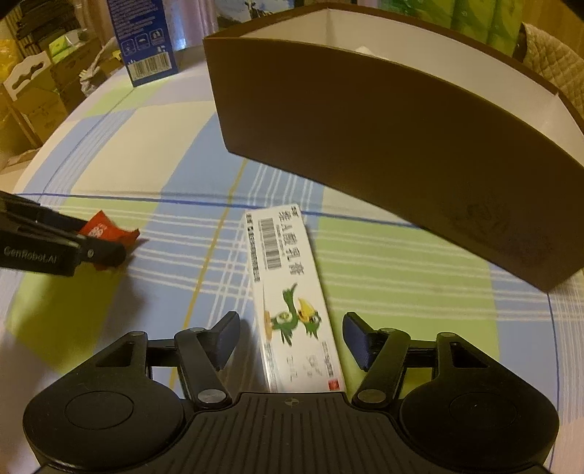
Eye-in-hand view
### Which of these is closer to the viewer: the white carton at <292, 292> or the brown box at <365, 146>? Reply in plain English.
That's the white carton.

### When you look at this picture and think about how far things are from the camera, which would you say is nearer, the spot at pixel <433, 160> or the spot at pixel <400, 80>? Reply in plain English.
The spot at pixel <400, 80> is closer to the camera.

### What is the distance between the spot at pixel <423, 317> and the brown box at <365, 146>, measured point to point? Reply in plain English.
Best guess: 122 mm.

### Which lies at the greater depth: the spot at pixel <333, 380> or the spot at pixel <262, 388>? Reply in plain English.
The spot at pixel <262, 388>, I'd say.

